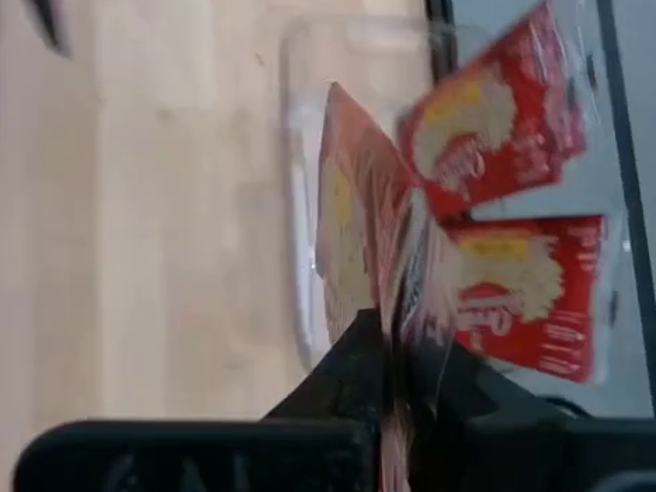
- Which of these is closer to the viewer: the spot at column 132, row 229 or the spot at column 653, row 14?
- The spot at column 132, row 229
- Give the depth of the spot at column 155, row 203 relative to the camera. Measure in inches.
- 14.6 inches
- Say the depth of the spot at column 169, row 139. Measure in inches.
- 14.9 inches
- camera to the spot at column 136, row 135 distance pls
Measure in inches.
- 14.7 inches
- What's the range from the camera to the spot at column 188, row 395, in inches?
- 14.0 inches
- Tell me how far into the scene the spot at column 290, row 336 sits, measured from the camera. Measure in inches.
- 15.0 inches
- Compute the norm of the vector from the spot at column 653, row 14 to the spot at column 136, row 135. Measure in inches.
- 78.3 inches
